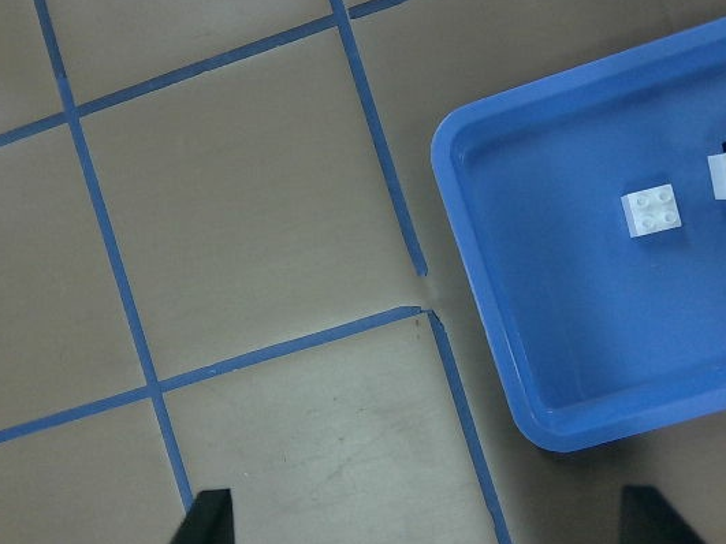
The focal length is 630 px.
In the camera picture, the vertical way to aim at the block at (x=648, y=209) is up.
The fingertips would come level with the block at (x=648, y=209) after a forward move of 31 cm.
Aligning the TCP with the block at (x=648, y=209) requires a shift to the right.
